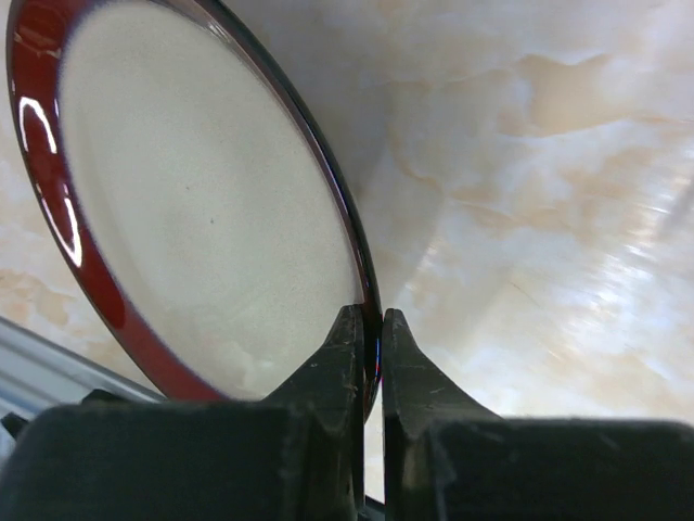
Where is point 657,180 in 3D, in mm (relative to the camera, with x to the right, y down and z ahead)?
(118, -30, 169)

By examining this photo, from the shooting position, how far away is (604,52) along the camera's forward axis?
0.522ft

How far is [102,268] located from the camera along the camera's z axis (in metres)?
0.243

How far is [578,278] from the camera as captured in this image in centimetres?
19.3

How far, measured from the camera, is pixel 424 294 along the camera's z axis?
0.217 m

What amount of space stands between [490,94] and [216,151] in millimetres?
106

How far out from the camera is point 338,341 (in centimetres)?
11.1

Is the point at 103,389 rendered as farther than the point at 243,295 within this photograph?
Yes

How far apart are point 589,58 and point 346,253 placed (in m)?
0.112

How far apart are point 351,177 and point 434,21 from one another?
69mm

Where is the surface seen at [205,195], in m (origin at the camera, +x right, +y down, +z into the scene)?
(-0.057, -0.026, 0.193)

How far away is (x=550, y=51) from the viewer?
16.4cm

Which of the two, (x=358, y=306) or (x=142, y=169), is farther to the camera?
(x=142, y=169)

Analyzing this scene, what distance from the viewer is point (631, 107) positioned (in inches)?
6.41

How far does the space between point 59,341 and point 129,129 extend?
0.178 m

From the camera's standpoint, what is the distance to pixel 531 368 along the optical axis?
216mm

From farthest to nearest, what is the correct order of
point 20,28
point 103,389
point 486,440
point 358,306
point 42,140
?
1. point 103,389
2. point 42,140
3. point 20,28
4. point 358,306
5. point 486,440

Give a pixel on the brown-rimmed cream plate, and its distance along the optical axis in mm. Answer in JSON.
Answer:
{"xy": [200, 206], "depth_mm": 198}
